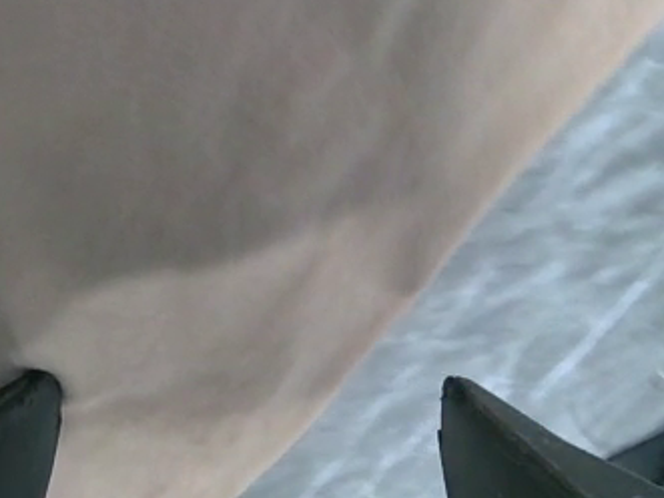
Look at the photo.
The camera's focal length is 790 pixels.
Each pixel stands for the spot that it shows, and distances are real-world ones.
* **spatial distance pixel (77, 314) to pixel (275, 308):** 3.9 cm
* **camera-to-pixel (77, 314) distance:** 12.9 cm
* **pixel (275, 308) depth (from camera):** 15.1 cm
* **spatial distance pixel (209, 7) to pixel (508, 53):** 5.8 cm
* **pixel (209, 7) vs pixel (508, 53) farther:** Pixel (508, 53)
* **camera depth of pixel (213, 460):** 18.1 cm
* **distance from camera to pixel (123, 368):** 14.3 cm
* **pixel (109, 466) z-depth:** 16.3 cm
